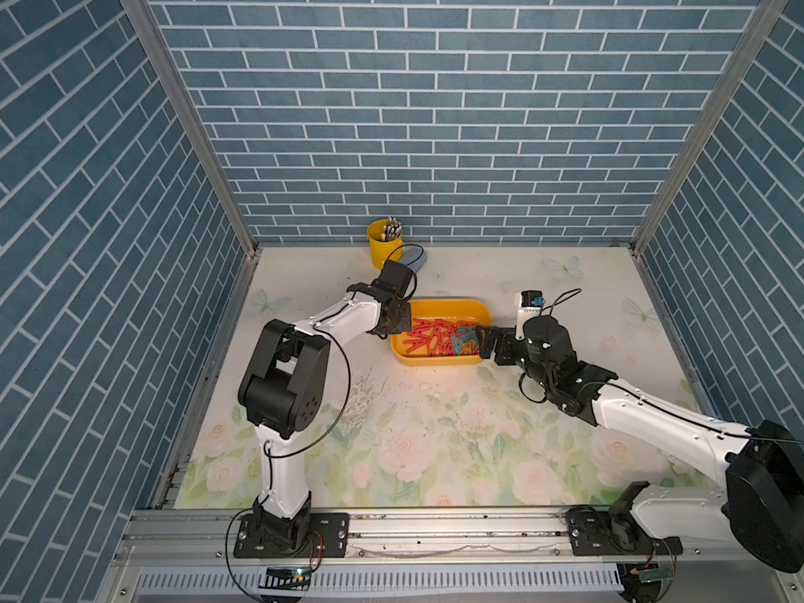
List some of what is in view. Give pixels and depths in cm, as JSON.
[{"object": "aluminium base rail", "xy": [516, 556], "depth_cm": 73.8}]
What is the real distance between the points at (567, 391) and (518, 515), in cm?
32.8
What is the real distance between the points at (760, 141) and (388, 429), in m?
0.963
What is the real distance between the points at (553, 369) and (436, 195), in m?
0.651
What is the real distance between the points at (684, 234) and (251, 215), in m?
1.184
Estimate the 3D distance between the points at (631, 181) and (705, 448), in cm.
82.2
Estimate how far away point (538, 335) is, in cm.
63.7
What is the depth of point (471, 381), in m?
0.956
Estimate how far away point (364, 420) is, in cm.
89.7
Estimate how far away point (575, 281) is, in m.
1.157
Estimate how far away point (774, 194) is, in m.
0.786
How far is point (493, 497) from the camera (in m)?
0.803
